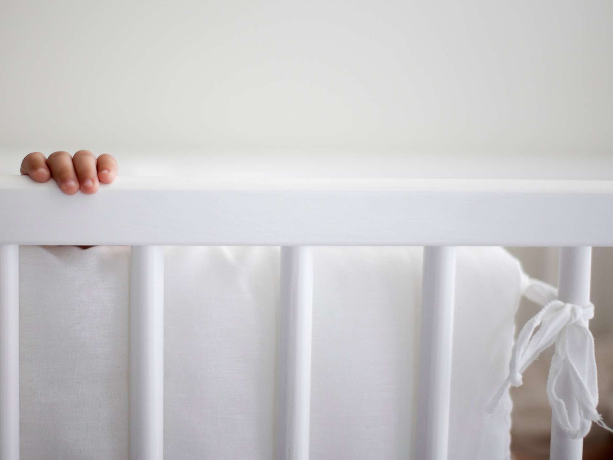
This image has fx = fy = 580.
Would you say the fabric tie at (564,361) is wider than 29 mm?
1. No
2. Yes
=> 2.
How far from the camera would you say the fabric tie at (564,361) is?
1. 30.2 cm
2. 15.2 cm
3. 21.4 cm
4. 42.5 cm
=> 1.
